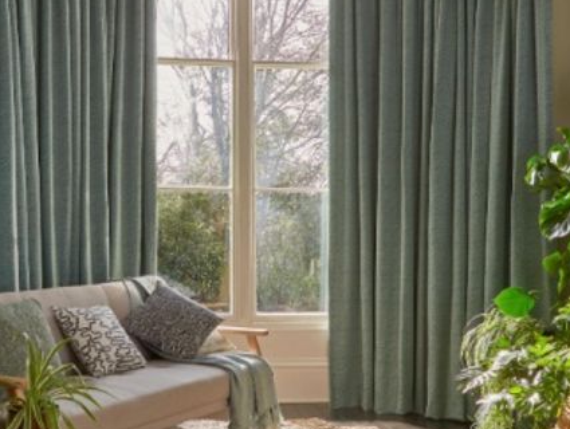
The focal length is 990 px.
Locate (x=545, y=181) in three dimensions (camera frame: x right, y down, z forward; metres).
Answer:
(1.17, -0.15, 4.46)

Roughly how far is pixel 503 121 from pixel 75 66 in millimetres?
2159

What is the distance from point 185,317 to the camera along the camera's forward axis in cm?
464

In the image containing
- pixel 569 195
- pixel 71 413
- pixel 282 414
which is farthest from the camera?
pixel 282 414

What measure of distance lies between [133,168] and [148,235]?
362 millimetres

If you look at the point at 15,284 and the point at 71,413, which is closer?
the point at 71,413

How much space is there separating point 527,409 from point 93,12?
9.43ft

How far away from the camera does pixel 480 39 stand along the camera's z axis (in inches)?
199

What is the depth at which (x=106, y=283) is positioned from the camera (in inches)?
191

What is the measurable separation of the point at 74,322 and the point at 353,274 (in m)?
1.69

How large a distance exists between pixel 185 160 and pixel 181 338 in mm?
1324

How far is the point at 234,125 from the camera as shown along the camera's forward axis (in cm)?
556

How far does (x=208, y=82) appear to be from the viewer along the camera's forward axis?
18.2 ft

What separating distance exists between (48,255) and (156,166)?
0.76 m

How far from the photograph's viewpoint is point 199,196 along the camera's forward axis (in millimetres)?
5574

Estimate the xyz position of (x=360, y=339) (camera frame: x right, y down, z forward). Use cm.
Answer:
(41, 68, 542)

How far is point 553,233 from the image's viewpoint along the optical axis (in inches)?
173

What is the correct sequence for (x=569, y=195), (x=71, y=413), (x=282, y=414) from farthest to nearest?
1. (x=282, y=414)
2. (x=569, y=195)
3. (x=71, y=413)

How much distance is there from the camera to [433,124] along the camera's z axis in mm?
5168

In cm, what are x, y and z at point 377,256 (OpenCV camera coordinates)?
(50, 23, 532)

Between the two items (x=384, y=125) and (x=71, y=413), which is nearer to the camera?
(x=71, y=413)

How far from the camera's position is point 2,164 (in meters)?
4.60
